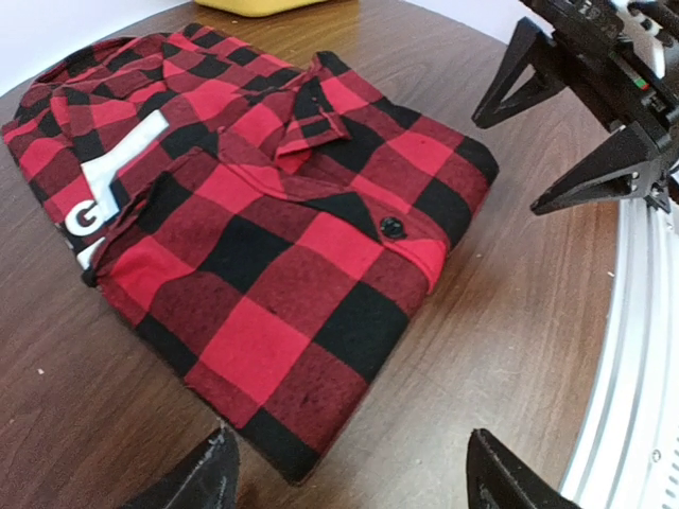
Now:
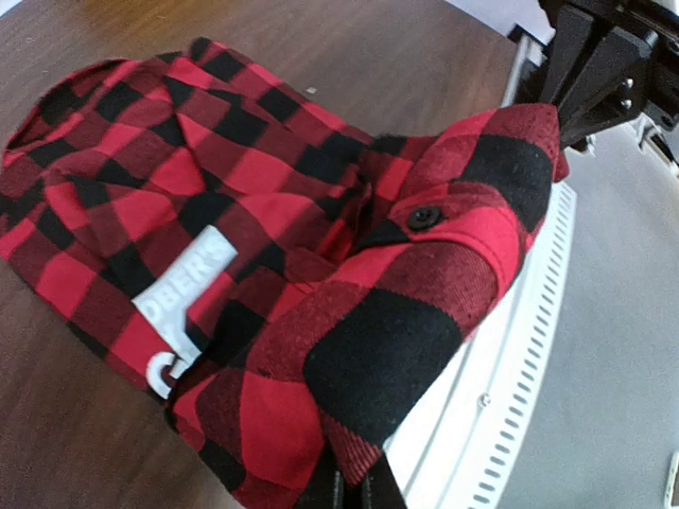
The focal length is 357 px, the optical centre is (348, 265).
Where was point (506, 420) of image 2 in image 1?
[670, 477]
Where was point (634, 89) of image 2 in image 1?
moved
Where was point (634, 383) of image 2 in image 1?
out of view
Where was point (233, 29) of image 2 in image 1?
[372, 70]
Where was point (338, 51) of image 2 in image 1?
[477, 103]
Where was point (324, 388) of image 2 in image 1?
on the gripper
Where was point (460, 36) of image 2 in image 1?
[572, 100]
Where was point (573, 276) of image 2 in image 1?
out of view
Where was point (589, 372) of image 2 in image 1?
out of view
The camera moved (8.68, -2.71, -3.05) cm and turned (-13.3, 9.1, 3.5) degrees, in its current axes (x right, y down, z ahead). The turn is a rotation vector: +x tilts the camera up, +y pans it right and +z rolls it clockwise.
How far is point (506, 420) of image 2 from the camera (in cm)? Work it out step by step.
Match in image 1: (670, 477)
Lens distortion: too large to triangulate
Depth ≈ 25.2 cm
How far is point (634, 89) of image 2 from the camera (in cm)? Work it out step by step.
Match in image 1: it moved, so can't triangulate
Depth ≈ 12.8 cm
